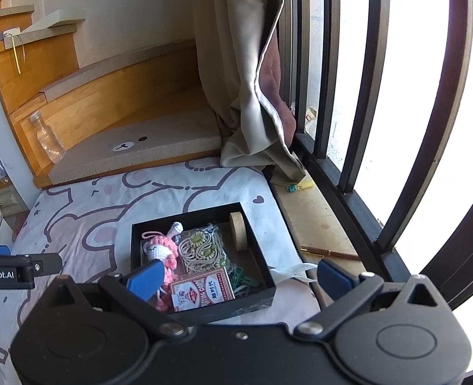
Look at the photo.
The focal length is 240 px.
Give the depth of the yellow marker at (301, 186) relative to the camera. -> 606 mm
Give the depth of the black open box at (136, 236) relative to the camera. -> 376 mm
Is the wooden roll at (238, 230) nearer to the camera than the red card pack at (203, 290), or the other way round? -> the red card pack
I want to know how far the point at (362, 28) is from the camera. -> 286 mm
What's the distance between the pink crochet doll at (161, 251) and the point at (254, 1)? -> 527 mm
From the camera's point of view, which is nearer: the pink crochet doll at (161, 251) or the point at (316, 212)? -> the pink crochet doll at (161, 251)
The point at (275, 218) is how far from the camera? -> 487 mm
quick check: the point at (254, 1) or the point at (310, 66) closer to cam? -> the point at (254, 1)
